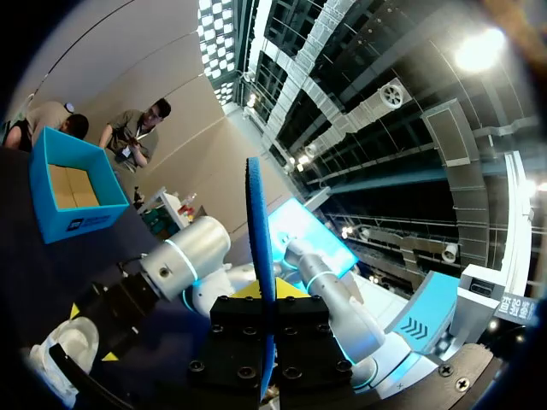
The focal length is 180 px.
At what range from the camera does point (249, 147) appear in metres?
2.402

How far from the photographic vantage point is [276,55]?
3.447 metres

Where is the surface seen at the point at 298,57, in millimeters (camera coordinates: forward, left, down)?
(3119, -632, -3584)

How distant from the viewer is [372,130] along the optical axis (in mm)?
3933

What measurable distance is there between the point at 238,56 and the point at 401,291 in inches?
445.92

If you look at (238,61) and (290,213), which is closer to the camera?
(290,213)

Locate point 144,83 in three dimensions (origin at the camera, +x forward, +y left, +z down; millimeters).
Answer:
(1217, 1386, -1367)

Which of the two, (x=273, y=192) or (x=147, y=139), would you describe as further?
(x=273, y=192)

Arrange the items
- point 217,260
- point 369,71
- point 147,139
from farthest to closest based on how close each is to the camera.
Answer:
point 369,71
point 147,139
point 217,260

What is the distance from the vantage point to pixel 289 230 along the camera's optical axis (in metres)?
1.866

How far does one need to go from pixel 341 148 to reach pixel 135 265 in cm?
605.0

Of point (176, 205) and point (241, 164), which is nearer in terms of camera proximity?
point (176, 205)

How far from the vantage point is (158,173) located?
222.2 centimetres

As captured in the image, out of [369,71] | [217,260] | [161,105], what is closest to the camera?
[217,260]

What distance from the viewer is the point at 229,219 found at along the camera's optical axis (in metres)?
2.249

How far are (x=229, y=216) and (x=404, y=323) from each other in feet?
8.421

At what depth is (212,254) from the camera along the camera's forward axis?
0.321 m

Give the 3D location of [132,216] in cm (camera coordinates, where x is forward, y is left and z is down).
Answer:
(71.9, 70.5, 3.7)

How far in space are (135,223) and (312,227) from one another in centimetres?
154.0

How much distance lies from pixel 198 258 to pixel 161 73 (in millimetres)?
2160

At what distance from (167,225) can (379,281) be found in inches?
340.66

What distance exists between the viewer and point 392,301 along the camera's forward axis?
6.382 feet

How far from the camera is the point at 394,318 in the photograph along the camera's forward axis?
63.24 inches
